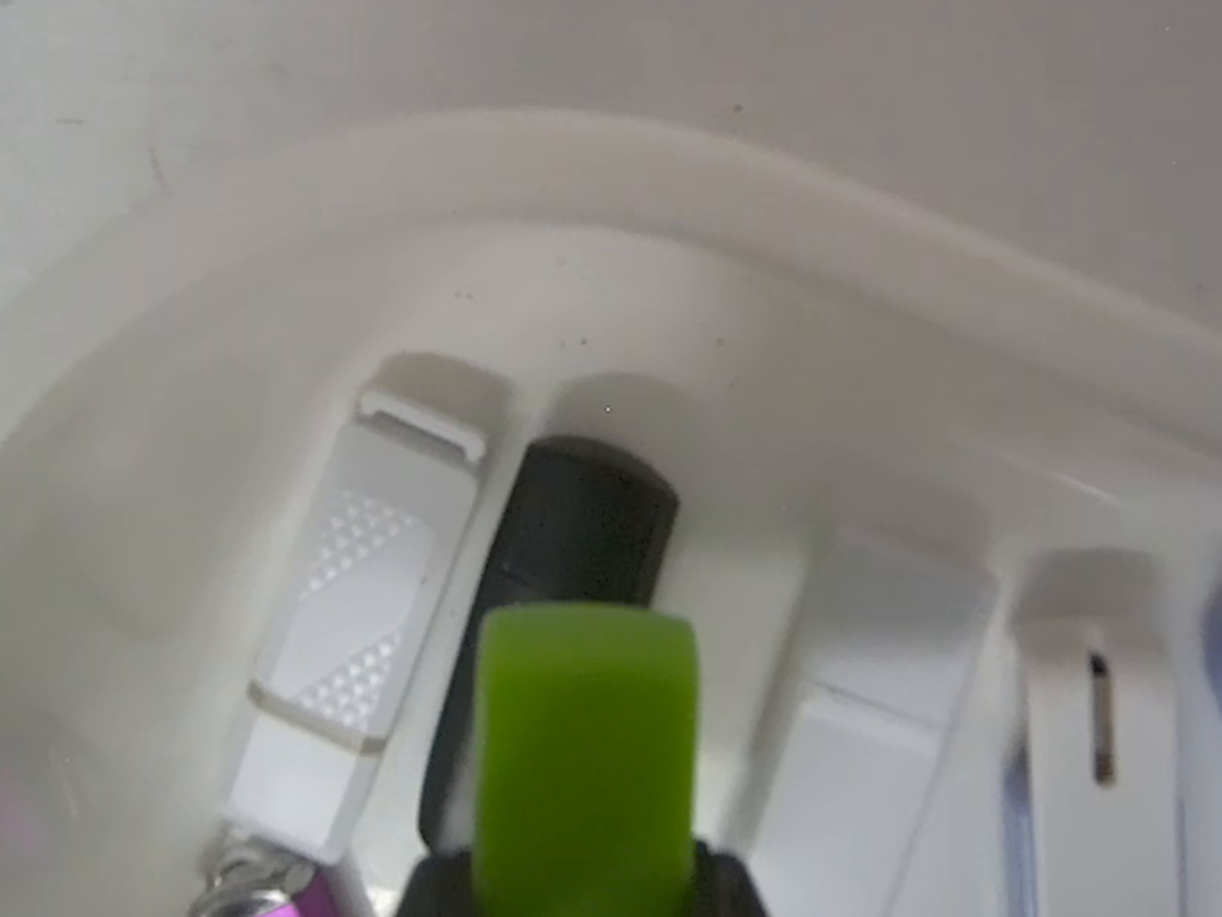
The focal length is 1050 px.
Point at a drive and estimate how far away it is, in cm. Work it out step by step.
Pixel: (588, 730)
Opposite edges: (480, 913), (688, 915)
Apparent size = √((688 − 480)² + (915 − 913)²) = 208 px
Physical size ≈ 1.7 cm
Distance from the camera = focal length × physical size ÷ apparent size = 1050 × 1.7 ÷ 208 = 8.6 cm
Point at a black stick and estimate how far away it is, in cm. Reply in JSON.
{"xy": [582, 516], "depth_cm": 11.9}
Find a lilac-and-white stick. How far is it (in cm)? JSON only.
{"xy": [1091, 841], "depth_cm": 12.1}
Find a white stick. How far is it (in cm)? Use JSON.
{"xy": [346, 616], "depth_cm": 12.8}
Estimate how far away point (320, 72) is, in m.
0.12
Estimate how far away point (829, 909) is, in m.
0.13
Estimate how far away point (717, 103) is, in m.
0.12
